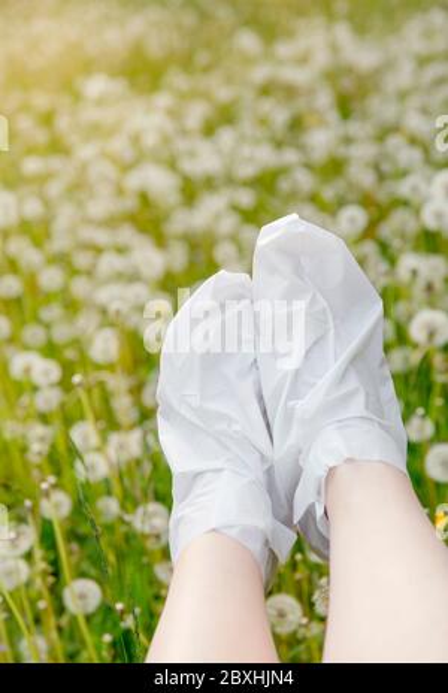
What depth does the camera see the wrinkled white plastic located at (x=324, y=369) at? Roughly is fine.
5 feet.
